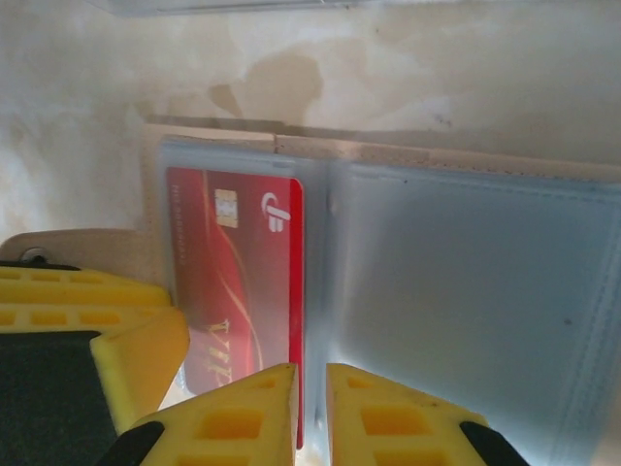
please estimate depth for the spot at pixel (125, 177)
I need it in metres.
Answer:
0.149 m.
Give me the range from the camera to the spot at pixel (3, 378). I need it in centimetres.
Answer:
8.0 cm.
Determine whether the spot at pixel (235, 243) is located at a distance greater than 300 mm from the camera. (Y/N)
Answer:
N.
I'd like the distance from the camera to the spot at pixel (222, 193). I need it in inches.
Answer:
4.6 in.
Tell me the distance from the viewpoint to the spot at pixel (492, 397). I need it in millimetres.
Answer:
95 mm.
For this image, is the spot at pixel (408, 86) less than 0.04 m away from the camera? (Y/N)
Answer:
N.
